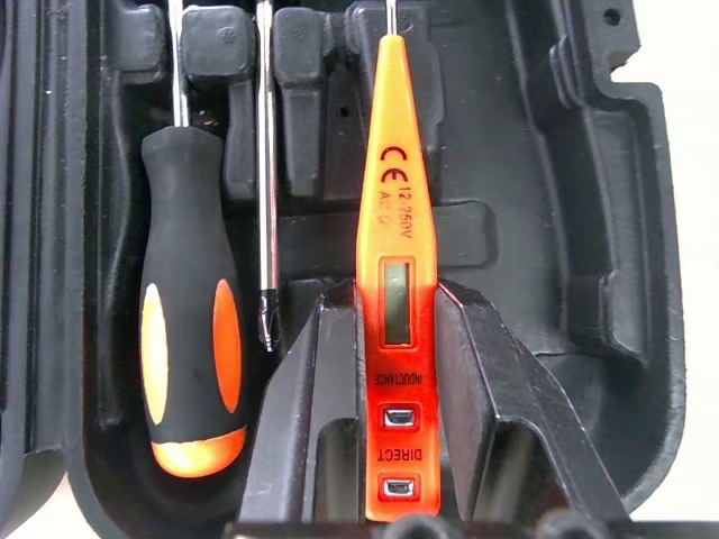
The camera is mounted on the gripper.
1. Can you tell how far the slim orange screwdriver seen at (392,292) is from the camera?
I'd estimate 9.1 centimetres.
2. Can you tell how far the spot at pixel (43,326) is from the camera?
I'd estimate 9.9 centimetres.
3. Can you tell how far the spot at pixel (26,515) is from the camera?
I'd estimate 10.4 centimetres.
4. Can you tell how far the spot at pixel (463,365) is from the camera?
I'd estimate 7.0 centimetres.
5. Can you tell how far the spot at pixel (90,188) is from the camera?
I'd estimate 10.4 centimetres.
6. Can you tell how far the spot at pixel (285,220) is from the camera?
I'd estimate 12.1 centimetres.
